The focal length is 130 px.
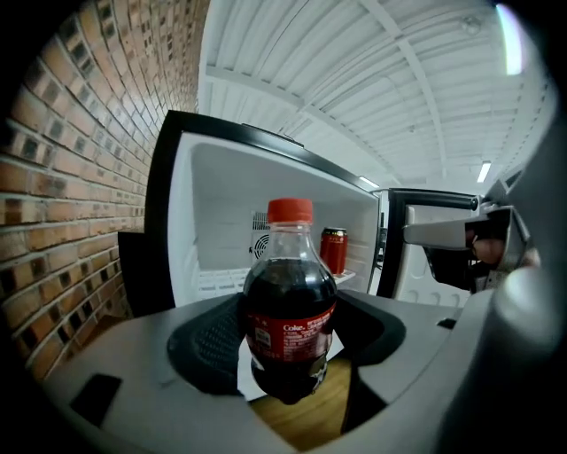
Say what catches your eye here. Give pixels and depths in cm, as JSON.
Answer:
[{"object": "bottle", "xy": [290, 301], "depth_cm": 7.9}]

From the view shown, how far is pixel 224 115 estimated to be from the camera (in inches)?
68.09

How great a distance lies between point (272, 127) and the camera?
2072 millimetres

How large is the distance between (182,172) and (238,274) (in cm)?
25.0

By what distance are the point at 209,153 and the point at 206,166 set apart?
2.2cm

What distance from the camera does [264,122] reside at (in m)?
1.958

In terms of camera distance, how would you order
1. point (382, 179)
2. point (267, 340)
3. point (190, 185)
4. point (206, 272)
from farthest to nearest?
point (382, 179) > point (206, 272) > point (190, 185) > point (267, 340)

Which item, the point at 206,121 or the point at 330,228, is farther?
the point at 330,228

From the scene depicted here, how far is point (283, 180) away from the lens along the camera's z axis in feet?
0.627

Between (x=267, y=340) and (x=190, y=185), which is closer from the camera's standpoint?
(x=267, y=340)

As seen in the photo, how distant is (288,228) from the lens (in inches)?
3.71

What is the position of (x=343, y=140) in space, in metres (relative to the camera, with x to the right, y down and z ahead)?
(1.097, -1.616, 2.170)

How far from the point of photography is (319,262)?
98 millimetres

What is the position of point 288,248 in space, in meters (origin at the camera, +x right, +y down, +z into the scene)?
(0.002, 0.017, 0.096)

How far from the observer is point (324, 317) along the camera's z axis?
0.084 metres

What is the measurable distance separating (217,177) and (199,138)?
2.91 inches

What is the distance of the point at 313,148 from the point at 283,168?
9.881 feet

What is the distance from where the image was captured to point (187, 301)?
0.103 m
